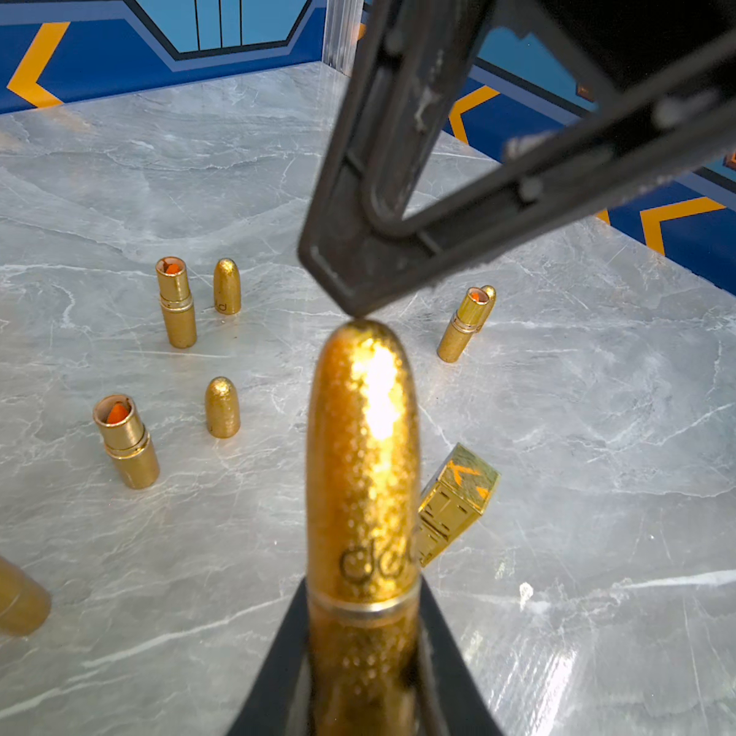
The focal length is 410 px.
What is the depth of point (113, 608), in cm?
18.7
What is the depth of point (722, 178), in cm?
50.4
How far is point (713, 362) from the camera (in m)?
0.398
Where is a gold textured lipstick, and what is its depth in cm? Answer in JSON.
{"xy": [362, 412], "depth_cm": 6.3}
